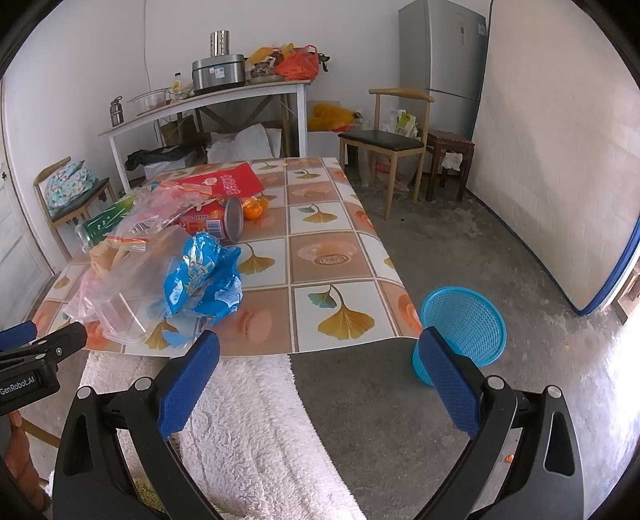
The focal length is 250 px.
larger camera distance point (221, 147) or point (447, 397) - Point (221, 147)
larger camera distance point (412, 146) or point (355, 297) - Point (412, 146)
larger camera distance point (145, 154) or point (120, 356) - Point (145, 154)
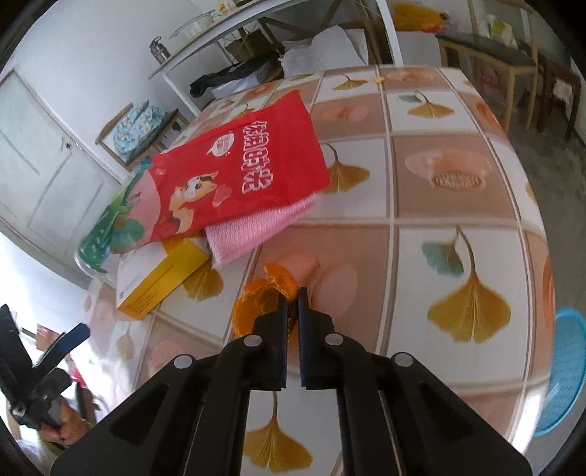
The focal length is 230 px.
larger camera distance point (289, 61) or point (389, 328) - Point (289, 61)
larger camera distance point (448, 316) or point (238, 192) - Point (238, 192)
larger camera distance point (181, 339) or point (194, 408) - Point (181, 339)
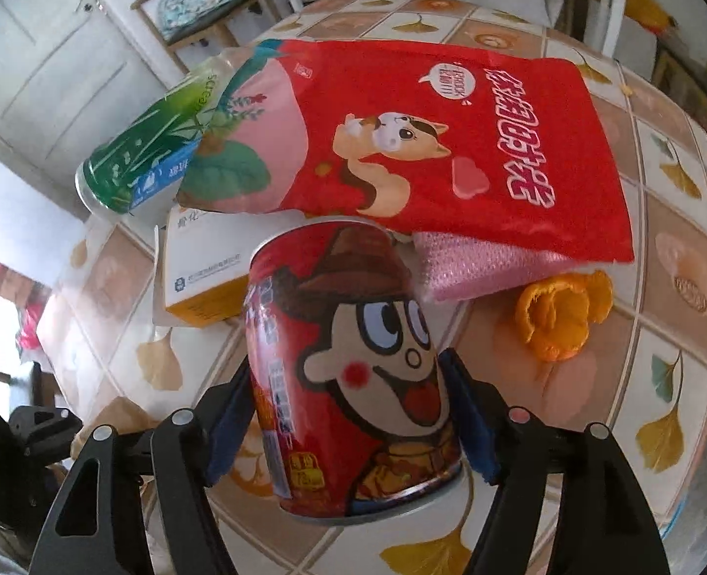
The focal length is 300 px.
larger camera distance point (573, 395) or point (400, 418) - Point (573, 395)
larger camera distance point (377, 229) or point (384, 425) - Point (377, 229)
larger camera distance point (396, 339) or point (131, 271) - Point (131, 271)
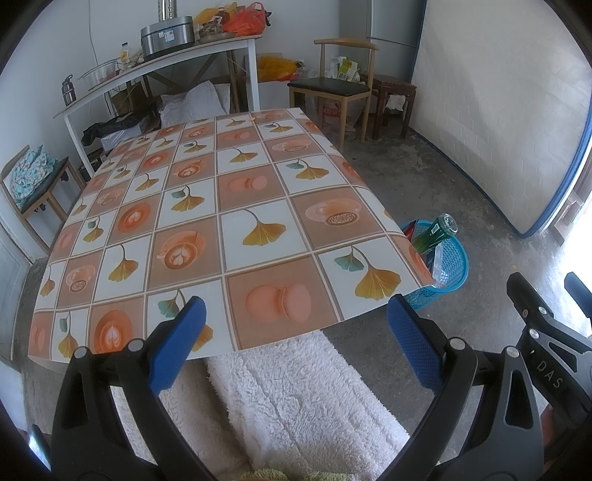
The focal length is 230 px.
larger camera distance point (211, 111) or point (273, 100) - Point (273, 100)
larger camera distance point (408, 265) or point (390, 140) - Point (390, 140)
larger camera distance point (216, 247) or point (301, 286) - Point (216, 247)
